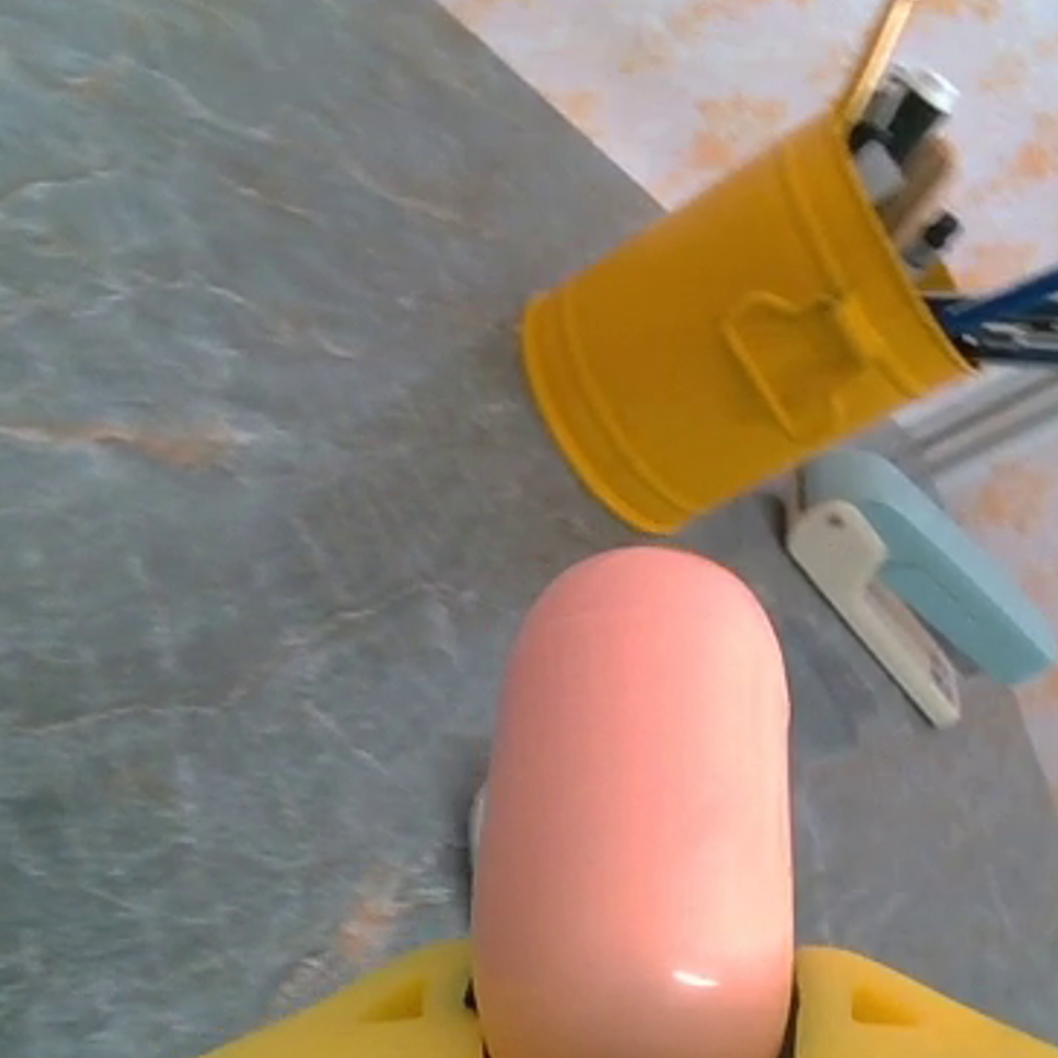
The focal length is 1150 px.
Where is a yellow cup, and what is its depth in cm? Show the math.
Position in the image: (748, 329)
Edges: (551, 426), (890, 246)
Size in the image = sqrt((890 - 551)**2 + (426 - 246)**2) = 384 px
Actual size ~ 11.3 cm
Distance from the camera = focal length * actual size / size in the image = 1150 * 11.3 / 384 = 33.8 cm
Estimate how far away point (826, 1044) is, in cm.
7.2
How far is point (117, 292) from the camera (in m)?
0.229
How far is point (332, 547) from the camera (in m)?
0.251
